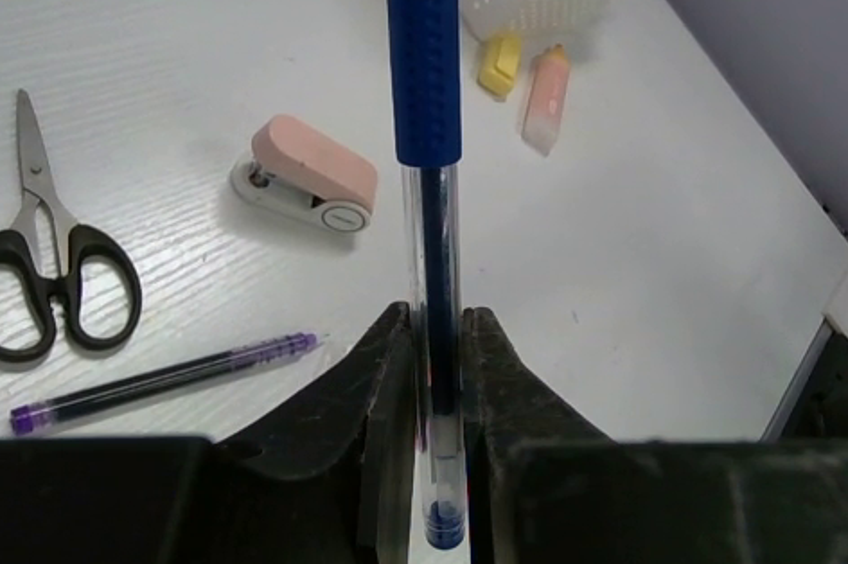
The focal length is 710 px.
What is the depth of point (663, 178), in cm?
52.7
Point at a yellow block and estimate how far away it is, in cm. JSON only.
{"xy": [500, 65], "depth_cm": 45.3}
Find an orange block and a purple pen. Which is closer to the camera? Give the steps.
Orange block: at (547, 99), depth ≈ 47.0 cm
Purple pen: at (159, 379), depth ≈ 26.2 cm
Compare the depths: 26.2 < 47.0
Closer: purple pen
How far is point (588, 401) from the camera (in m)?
0.383
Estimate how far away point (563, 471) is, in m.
0.033
